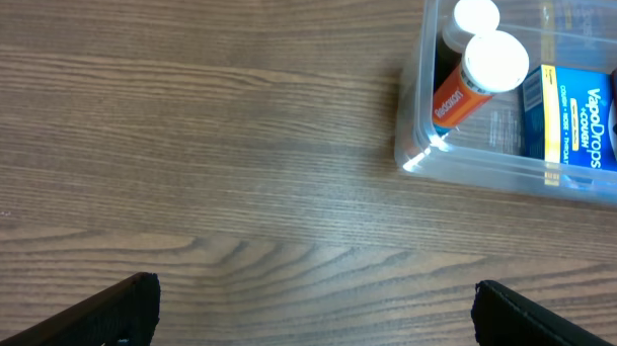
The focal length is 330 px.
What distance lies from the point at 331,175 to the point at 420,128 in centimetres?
10.8

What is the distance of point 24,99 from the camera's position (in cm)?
30.2

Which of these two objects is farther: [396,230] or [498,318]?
[396,230]

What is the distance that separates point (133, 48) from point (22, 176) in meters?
0.149

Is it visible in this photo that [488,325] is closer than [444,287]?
Yes

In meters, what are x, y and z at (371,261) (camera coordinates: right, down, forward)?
(0.054, 0.076, 0.279)

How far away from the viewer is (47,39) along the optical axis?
12.45 inches

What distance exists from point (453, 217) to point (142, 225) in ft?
0.886

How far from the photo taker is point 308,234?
28.2 cm

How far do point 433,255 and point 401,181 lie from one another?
2.74 inches

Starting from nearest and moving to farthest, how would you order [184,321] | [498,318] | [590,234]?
[498,318] → [184,321] → [590,234]

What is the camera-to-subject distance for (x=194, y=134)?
11.78 inches

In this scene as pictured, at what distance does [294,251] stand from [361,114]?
0.457ft

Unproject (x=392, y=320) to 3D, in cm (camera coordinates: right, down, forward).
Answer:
(7.0, 12.2, 26.9)

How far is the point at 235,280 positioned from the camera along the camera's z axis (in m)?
0.272

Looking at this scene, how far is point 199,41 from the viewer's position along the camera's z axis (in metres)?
0.321

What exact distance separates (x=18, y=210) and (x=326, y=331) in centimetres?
27.7

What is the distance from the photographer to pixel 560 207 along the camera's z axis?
0.968 feet

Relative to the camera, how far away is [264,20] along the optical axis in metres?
0.328

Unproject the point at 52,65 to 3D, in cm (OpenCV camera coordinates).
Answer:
(-23.9, -10.1, 31.0)

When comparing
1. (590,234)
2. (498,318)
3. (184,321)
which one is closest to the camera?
(498,318)

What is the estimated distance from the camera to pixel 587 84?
284 mm

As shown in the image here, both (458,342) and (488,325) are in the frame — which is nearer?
(488,325)
